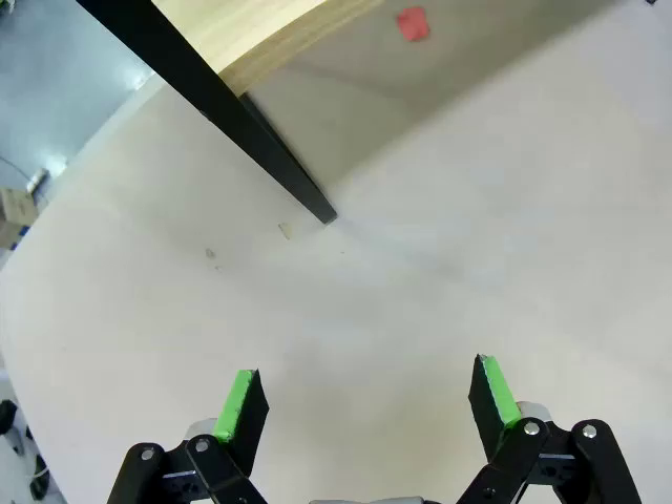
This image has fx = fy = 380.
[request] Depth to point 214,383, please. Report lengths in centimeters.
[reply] It's about 25.6 centimeters away.
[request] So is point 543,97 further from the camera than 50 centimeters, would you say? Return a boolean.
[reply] false
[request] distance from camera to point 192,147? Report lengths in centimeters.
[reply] Maybe 28.6 centimeters.
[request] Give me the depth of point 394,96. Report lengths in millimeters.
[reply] 259 millimeters or so.
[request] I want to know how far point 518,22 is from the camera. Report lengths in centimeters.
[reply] I'd estimate 24.9 centimeters.
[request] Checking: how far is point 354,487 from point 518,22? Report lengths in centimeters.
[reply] The distance is about 38.0 centimeters.
